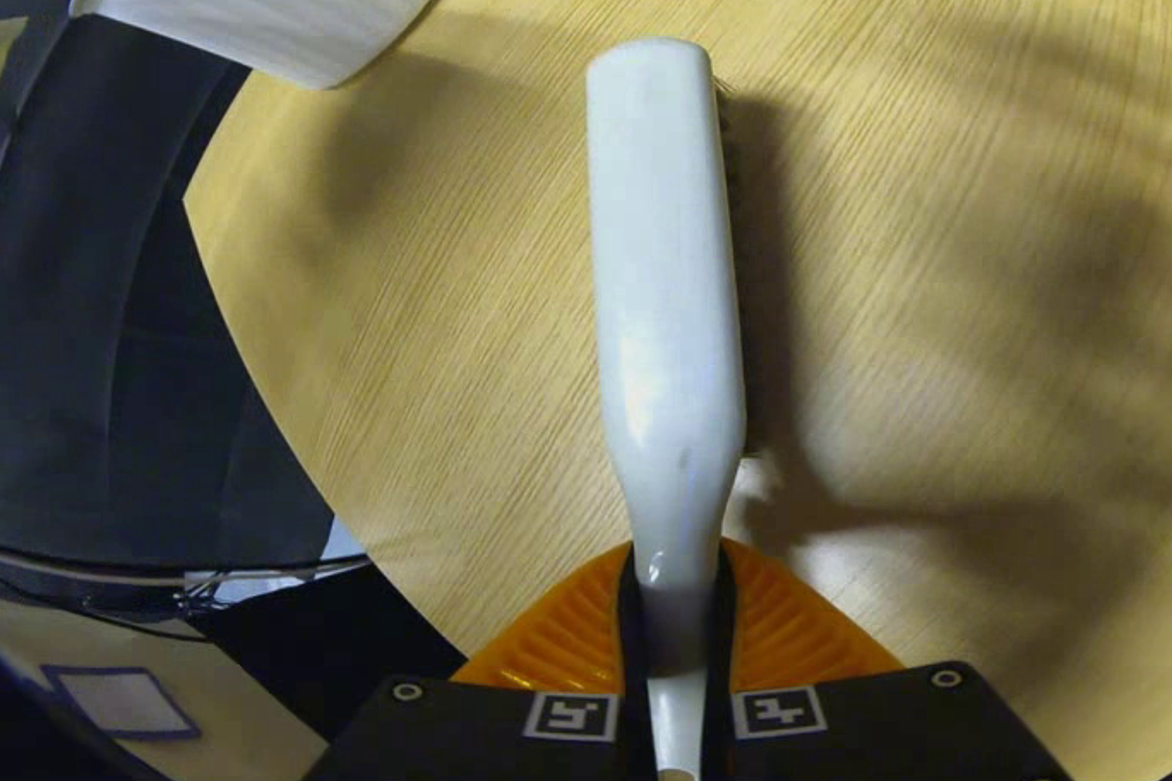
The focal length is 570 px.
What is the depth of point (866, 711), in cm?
6.3
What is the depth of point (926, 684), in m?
0.067
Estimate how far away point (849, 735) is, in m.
0.059
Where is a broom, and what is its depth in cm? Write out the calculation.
Position in the image: (669, 278)
Edge pixels: (607, 447), (742, 438)
Span in pixels = sqrt((742 - 607)**2 + (447 - 438)**2) = 135 px
Actual span ~ 2.8 cm
Depth = focal length * actual span / span in pixels = 570 * 2.8 / 135 = 11.8 cm
